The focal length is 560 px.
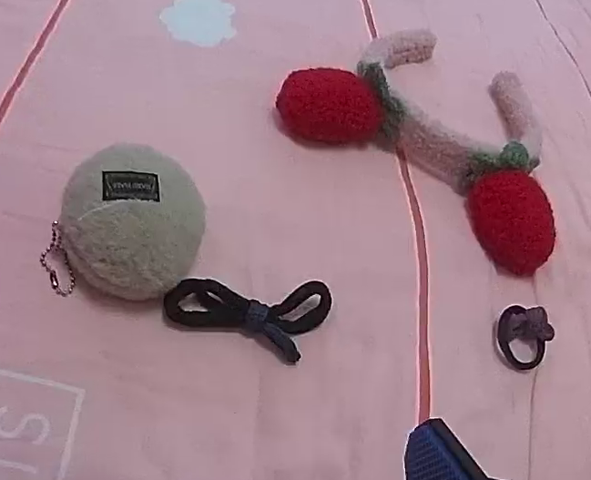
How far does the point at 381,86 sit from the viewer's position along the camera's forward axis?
0.339 metres

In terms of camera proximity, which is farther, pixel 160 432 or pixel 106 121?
pixel 106 121

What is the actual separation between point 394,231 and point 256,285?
9.2 cm

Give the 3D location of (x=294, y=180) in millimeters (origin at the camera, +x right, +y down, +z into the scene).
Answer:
(0, -33, 316)

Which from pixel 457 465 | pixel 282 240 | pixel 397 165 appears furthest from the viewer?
pixel 397 165

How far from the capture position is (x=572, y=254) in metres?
0.348

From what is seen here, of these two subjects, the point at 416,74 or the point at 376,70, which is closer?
the point at 376,70

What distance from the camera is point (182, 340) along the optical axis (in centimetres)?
24.1

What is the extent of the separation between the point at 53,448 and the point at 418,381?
17.1cm

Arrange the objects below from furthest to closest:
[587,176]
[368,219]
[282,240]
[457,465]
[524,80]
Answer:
[524,80], [587,176], [368,219], [282,240], [457,465]

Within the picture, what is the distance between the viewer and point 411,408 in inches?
9.99

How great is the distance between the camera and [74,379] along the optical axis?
21.5cm

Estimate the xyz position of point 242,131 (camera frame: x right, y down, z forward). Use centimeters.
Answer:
(-3.0, -6.5, 32.8)

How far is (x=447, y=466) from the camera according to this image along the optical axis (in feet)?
0.323

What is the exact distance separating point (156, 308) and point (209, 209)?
0.065m

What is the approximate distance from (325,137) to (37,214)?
173 millimetres

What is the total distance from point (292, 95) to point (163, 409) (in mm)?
194

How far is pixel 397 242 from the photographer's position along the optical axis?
30.9 centimetres

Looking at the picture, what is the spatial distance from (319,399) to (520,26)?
47.7 centimetres

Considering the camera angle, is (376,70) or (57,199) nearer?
(57,199)

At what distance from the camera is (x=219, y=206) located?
11.39 inches

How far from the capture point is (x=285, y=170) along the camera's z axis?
1.043ft

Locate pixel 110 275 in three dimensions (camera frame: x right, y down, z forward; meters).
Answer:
(-0.076, 0.015, 0.221)
